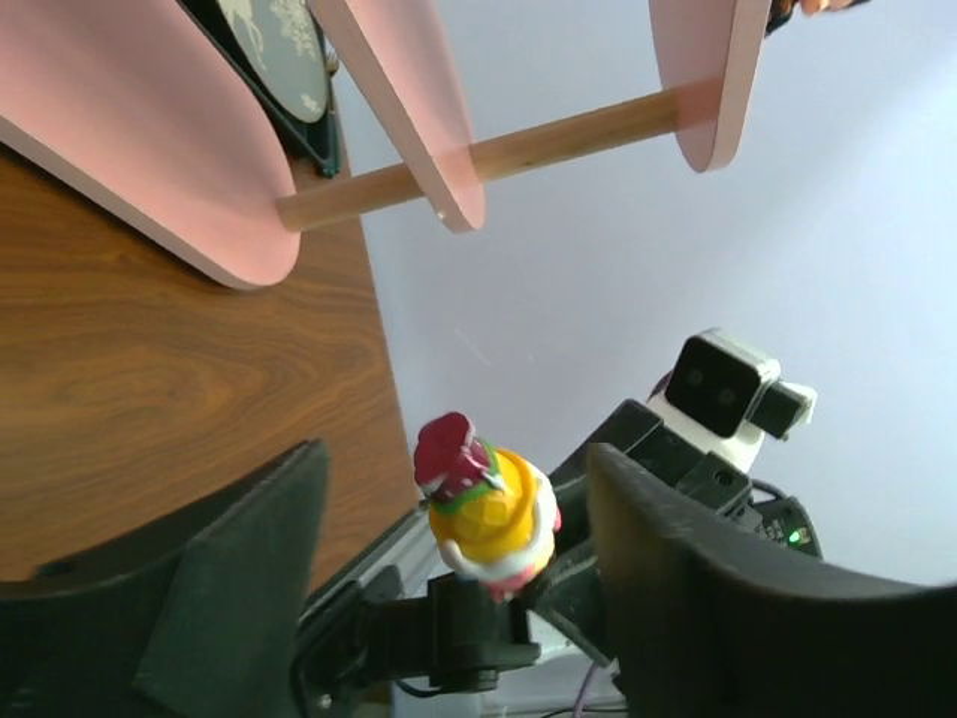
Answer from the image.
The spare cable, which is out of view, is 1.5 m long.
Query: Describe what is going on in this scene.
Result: A gripper's dark, blurry jaws are in the foreground, with a small colourful object in yellow, dark red, green and white between them in the view. Above are pink boards joined by wooden rods, next to a brown wood-grain surface and a pale wall. Black and white robotic equipment with a small green light is at the lower right.
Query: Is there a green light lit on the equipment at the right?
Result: Yes, a small green light is lit there.
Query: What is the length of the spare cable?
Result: The spare cable is 1.5 m long.
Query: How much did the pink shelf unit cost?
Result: Can't tell from the photo.
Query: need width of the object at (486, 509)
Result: roughly 3.7cm
